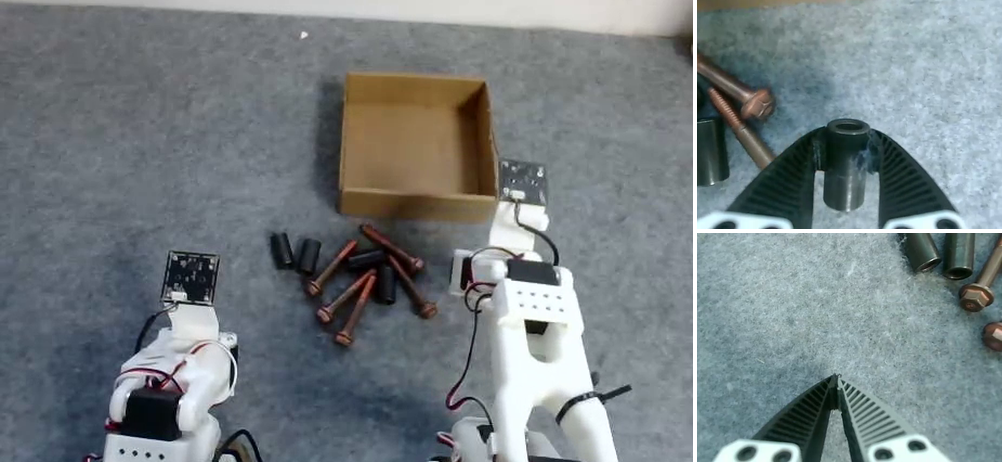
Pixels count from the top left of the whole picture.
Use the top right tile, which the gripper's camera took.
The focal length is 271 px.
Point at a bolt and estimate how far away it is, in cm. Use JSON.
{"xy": [723, 81], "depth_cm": 14.6}
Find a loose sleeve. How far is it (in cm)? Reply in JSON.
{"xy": [706, 150], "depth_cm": 14.0}
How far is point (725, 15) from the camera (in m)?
0.153
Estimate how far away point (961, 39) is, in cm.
15.0
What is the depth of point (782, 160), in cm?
9.8
